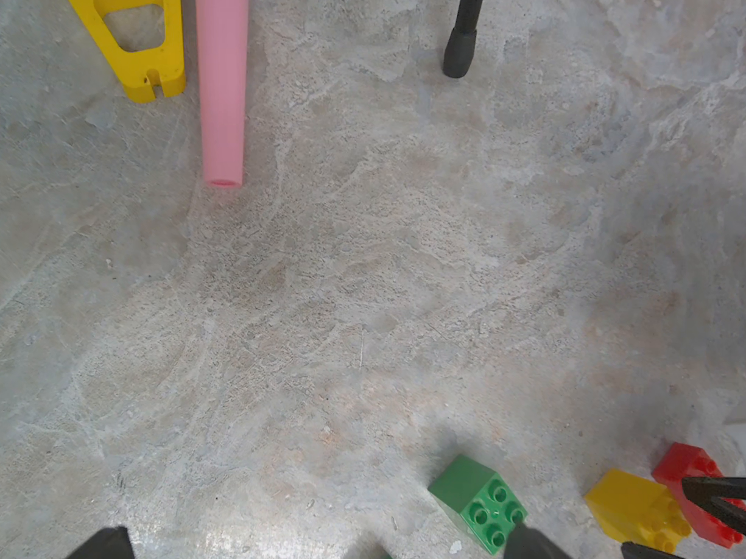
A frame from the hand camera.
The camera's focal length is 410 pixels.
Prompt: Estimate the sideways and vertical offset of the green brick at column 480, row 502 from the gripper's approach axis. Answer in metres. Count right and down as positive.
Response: (0.09, 0.11)

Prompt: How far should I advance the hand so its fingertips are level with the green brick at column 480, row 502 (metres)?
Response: 0.10

